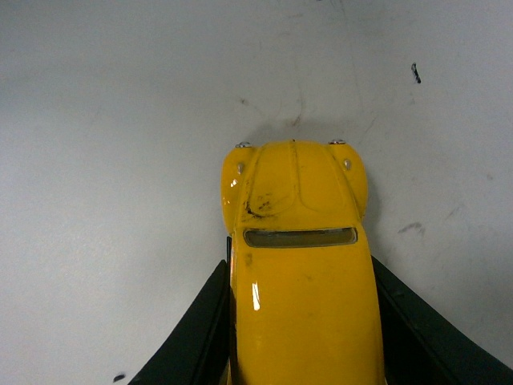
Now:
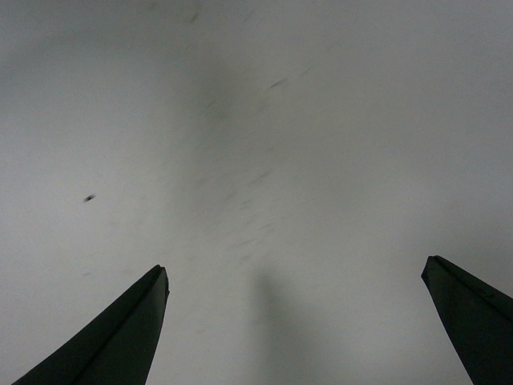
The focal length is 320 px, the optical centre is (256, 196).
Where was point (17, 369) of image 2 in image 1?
out of view
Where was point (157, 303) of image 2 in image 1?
on the gripper
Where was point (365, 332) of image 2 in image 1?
out of view
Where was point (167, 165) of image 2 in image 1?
hidden
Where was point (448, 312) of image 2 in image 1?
on the gripper
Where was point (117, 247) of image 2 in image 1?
out of view
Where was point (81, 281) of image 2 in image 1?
out of view
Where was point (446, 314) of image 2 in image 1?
on the gripper
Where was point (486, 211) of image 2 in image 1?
out of view
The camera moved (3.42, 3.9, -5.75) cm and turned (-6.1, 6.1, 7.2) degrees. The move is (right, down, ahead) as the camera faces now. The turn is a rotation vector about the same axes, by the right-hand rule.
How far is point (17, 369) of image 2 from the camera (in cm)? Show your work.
Same point in image 1: out of view, so can't triangulate
Estimated depth: about 13.9 cm
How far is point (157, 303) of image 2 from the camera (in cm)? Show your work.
Same point in image 1: it moves with the camera, so can't triangulate
Estimated depth: about 9.1 cm
